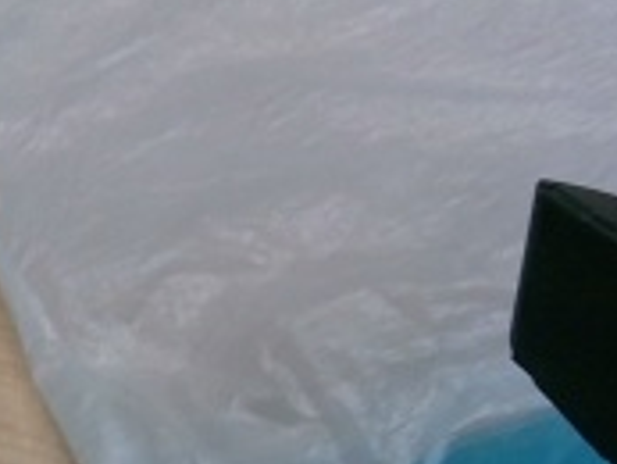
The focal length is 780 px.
How much distance separates the camera from the spot at (x=215, y=426)?
0.15 meters
How much distance separates the camera from the spot at (x=148, y=226)?
0.18 meters
How much distance separates the camera from the spot at (x=226, y=205)?
0.19 meters
How much distance separates the camera from the spot at (x=19, y=144)?
0.19 meters
How much distance separates the camera from the spot at (x=554, y=101)?
0.21 meters
How much distance separates the camera from the spot at (x=344, y=30)?
0.23 meters
What depth does the camera see the spot at (x=37, y=173) at?
0.19 meters
